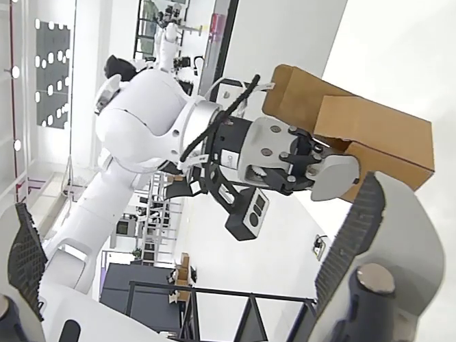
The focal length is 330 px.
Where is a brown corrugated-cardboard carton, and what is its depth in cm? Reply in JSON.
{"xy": [389, 140], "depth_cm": 31.5}
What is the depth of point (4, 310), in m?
0.077
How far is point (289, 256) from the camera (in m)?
2.303
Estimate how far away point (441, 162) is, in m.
0.442
